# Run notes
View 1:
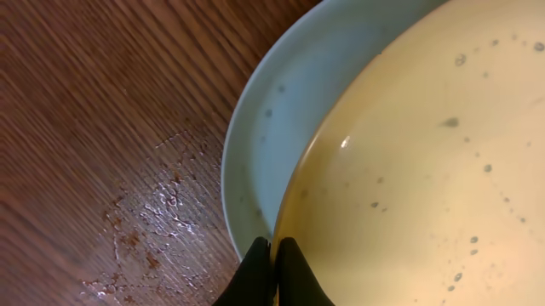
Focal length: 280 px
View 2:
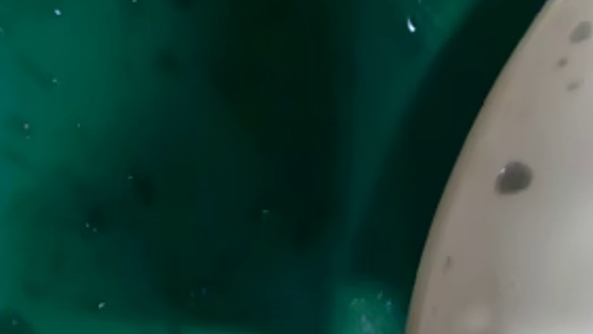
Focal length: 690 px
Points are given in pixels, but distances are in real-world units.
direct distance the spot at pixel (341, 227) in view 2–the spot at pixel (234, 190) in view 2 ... 0.7 in
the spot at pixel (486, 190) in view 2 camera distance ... 3.7 in
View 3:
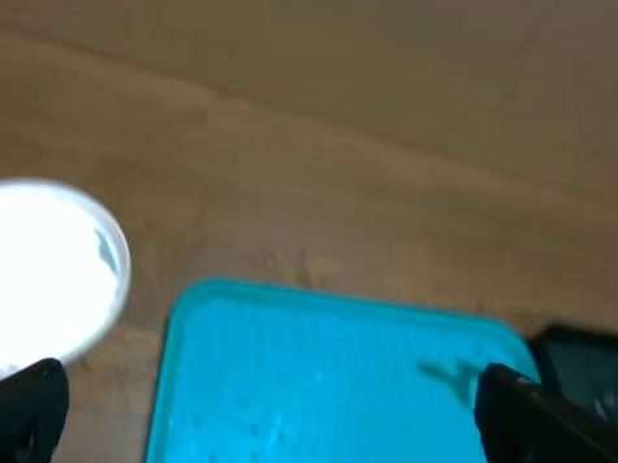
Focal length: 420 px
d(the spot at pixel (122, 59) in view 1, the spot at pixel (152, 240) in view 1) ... 4.0 in
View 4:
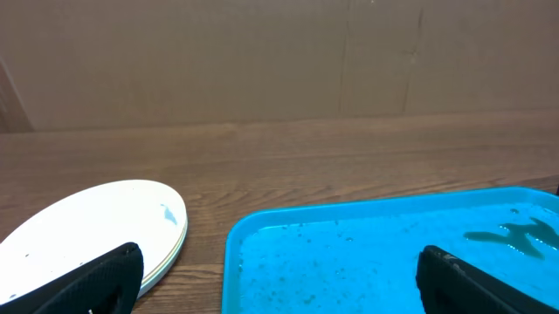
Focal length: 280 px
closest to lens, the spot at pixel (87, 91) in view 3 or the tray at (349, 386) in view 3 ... The tray at (349, 386) in view 3
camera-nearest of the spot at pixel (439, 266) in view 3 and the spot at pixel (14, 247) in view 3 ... The spot at pixel (14, 247) in view 3
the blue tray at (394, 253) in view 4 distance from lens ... 11.6 in
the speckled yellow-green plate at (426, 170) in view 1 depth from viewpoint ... 4.1 in
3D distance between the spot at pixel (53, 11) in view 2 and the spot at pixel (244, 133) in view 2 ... 1.2 in
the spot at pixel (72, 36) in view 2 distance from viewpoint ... 3.9 in
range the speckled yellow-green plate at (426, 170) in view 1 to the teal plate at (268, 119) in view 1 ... 2.9 in
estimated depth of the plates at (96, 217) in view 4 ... 13.3 in
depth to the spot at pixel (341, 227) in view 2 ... 4.1 in
